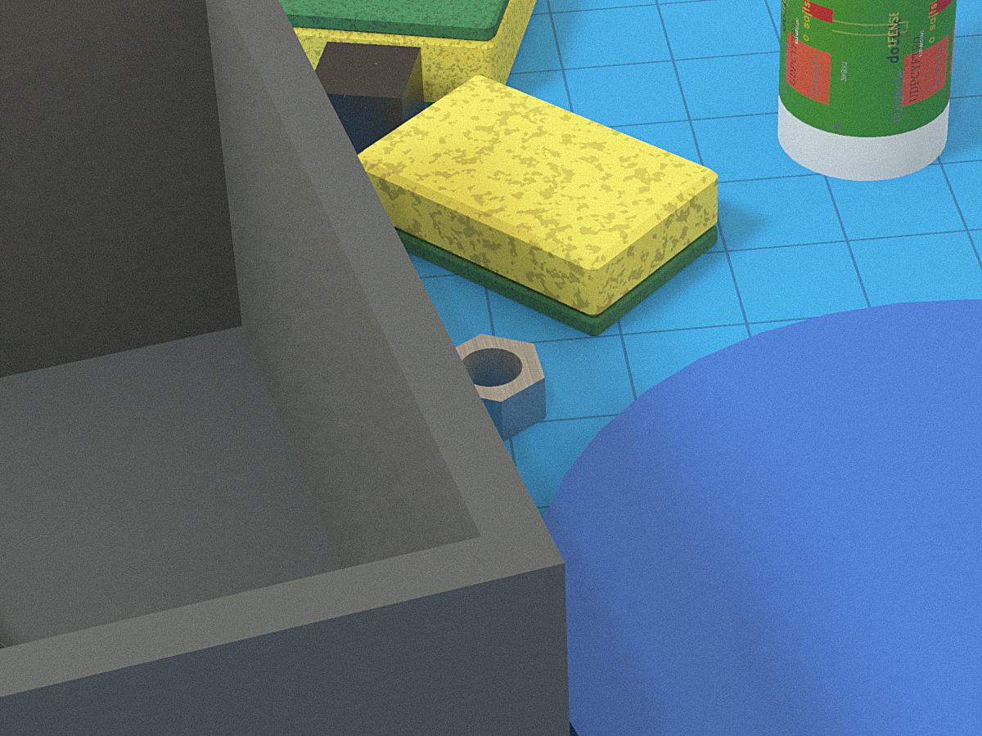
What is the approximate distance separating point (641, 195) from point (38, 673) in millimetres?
321

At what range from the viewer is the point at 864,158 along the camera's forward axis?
83.2cm

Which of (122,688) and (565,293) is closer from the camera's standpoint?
(122,688)

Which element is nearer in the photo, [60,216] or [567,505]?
[567,505]

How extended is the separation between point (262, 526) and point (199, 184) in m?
0.096

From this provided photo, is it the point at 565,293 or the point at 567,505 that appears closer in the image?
the point at 567,505

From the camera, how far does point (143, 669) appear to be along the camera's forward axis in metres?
0.514

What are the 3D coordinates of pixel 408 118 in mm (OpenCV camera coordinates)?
(-24, -73, 841)

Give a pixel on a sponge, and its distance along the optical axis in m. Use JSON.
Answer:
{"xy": [542, 203], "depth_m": 0.790}

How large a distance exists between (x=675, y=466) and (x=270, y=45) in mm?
146

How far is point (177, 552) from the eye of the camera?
714mm

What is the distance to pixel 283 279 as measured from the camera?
0.699 meters

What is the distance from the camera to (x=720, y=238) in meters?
0.817

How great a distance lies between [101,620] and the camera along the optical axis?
695mm

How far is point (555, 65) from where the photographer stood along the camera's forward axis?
2.931 ft

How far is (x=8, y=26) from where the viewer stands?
712 millimetres

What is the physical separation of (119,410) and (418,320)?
0.190 m

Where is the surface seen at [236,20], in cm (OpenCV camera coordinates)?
(-6.1, -8.3, 68.7)
